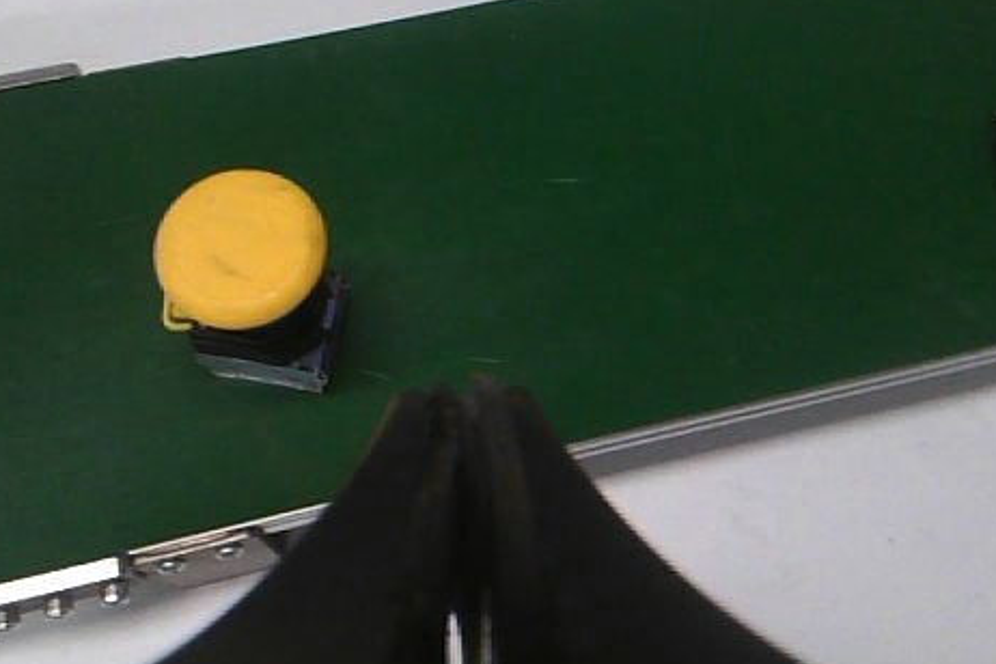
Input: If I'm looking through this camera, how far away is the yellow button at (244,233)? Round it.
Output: 25 centimetres, roughly.
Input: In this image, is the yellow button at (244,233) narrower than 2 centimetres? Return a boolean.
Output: False
